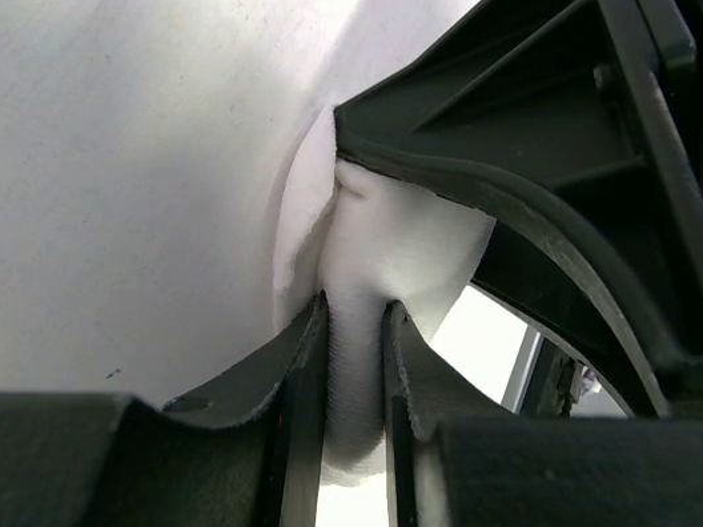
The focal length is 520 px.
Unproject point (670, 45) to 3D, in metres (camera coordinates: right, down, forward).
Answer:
(0.051, -0.035, 0.079)

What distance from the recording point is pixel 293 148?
140 millimetres

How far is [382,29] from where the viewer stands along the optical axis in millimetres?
159

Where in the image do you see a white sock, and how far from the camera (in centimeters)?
(401, 250), 13.7 centimeters

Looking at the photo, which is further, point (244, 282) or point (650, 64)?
point (244, 282)

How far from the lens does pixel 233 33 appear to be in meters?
0.12

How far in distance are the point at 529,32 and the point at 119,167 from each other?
9.6 centimetres

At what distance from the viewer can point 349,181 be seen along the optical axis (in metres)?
0.14

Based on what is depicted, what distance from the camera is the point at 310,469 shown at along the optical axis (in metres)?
0.10

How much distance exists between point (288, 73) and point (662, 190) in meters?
0.10

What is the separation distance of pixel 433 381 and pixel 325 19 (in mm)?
104

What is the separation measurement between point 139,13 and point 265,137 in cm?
4.0

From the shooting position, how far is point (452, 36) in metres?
0.13

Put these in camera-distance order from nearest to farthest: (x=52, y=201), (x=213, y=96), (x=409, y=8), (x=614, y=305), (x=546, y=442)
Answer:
(x=546, y=442) < (x=614, y=305) < (x=52, y=201) < (x=213, y=96) < (x=409, y=8)

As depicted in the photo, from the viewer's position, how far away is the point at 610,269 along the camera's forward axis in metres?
0.07

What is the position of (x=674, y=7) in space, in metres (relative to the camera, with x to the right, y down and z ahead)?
(0.054, -0.043, 0.083)

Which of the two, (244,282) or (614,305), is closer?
(614,305)

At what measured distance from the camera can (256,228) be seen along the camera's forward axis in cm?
13.5
